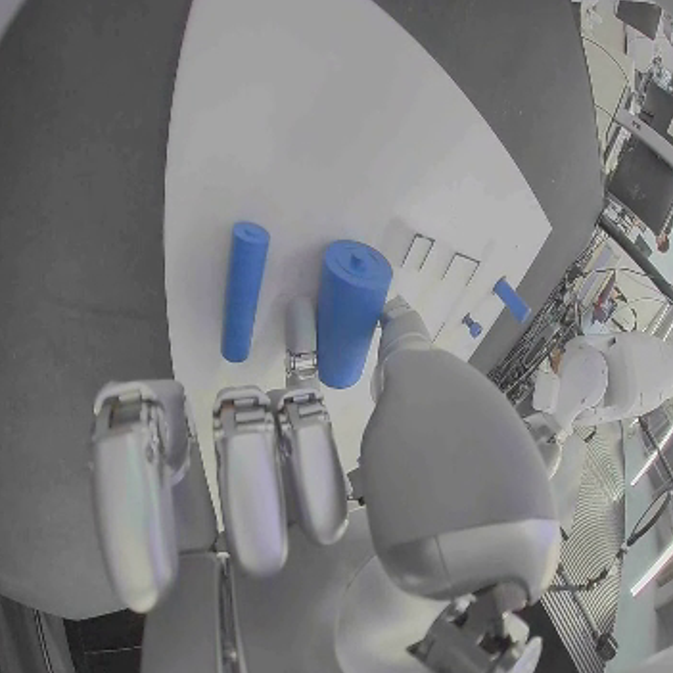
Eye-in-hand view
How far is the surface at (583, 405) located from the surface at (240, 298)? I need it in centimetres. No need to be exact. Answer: 41 cm.
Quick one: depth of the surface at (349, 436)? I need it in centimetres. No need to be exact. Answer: 29 cm.
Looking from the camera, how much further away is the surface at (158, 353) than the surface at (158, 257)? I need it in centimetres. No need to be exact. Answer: 2 cm.
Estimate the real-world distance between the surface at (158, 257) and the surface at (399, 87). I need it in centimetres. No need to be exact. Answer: 11 cm.
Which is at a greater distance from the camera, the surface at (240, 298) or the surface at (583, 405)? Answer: The surface at (583, 405).
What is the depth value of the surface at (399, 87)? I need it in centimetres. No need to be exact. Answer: 9 cm.
